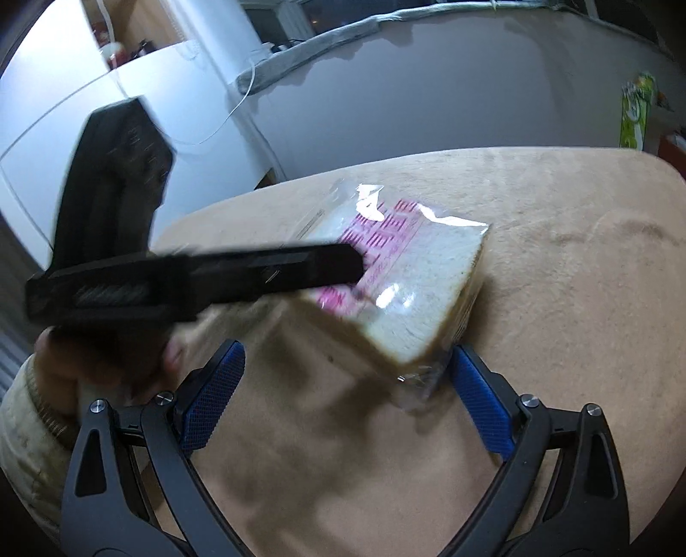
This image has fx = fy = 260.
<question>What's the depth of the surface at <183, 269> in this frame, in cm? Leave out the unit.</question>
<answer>6.1</answer>
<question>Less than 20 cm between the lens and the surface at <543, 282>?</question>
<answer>Yes</answer>
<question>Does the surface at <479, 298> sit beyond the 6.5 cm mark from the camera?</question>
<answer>Yes</answer>
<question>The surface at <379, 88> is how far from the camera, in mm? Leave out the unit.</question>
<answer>526</answer>
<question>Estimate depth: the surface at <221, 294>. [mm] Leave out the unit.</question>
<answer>72</answer>
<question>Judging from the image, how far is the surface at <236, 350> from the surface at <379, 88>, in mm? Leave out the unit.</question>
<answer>650</answer>
